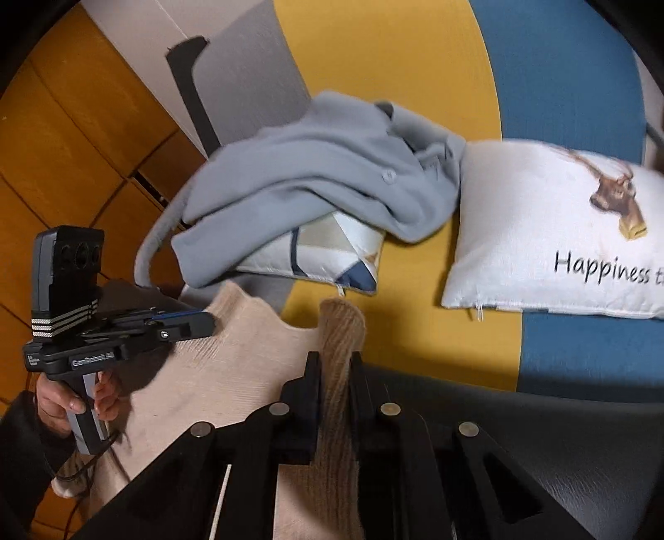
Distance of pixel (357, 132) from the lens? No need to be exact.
347 millimetres.
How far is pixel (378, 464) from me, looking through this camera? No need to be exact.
65 millimetres.
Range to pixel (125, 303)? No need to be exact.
381 millimetres.
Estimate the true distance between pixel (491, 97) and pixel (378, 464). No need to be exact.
517 millimetres.
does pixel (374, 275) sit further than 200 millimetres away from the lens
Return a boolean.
True
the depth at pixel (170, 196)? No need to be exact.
957 millimetres.
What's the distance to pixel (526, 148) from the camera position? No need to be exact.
245 millimetres.
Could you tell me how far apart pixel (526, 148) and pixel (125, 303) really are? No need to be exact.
739 millimetres.
